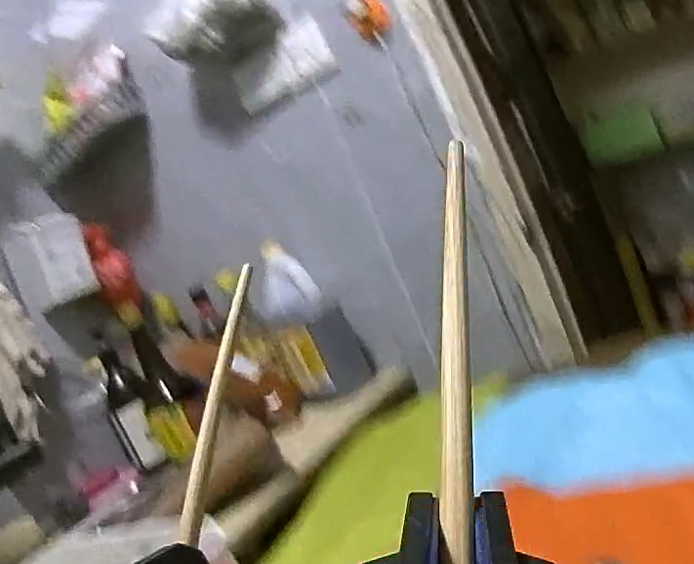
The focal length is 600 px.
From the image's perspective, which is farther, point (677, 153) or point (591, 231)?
point (677, 153)

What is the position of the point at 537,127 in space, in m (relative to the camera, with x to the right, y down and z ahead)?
(0.482, -0.412, 1.478)

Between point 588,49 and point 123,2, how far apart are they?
4.808ft

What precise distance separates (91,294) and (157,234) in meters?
0.172

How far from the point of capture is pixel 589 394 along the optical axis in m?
0.448

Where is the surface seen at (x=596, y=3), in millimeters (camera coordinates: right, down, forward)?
(791, -964, 1741)

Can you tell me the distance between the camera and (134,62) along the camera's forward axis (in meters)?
1.035

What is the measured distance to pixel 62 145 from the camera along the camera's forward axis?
3.345ft

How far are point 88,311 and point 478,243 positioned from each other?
28.81 inches

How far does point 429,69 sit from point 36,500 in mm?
908

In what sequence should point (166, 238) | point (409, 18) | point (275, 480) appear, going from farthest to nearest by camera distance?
point (166, 238)
point (409, 18)
point (275, 480)

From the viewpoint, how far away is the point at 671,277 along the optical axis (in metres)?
1.732

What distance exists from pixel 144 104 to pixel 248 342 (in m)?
0.484

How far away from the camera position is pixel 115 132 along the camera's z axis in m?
1.041

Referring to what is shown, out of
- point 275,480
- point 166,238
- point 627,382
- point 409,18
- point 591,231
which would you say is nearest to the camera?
point 627,382

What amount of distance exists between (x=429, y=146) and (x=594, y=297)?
809 millimetres

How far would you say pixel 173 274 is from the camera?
43.39 inches

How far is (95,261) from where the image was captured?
1068 mm

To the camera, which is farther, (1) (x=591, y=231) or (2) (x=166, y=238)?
(1) (x=591, y=231)

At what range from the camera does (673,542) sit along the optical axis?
259 mm

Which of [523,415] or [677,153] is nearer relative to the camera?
[523,415]

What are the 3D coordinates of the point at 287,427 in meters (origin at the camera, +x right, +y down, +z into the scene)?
(-0.090, 0.210, 0.860)

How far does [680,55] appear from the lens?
1.661 m
